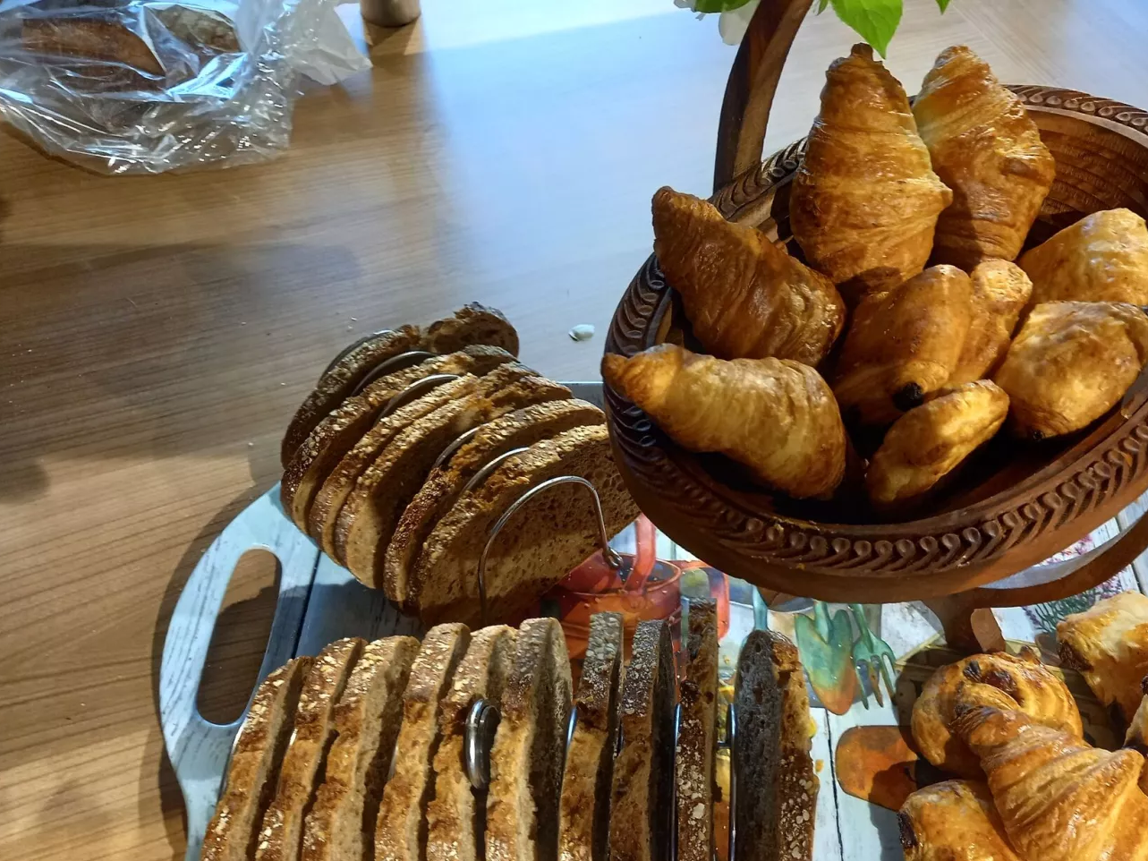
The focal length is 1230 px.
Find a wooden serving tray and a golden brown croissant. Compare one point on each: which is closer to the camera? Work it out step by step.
Wooden serving tray: pixel (839, 815), depth ~ 51.1 cm
Golden brown croissant: pixel (865, 182), depth ~ 40.8 cm
Comparison: 40.8 < 51.1
Closer: golden brown croissant
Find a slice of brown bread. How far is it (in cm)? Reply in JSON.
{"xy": [696, 780], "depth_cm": 43.7}
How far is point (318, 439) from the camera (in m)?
0.548
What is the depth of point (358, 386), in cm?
57.8
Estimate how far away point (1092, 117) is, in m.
0.440
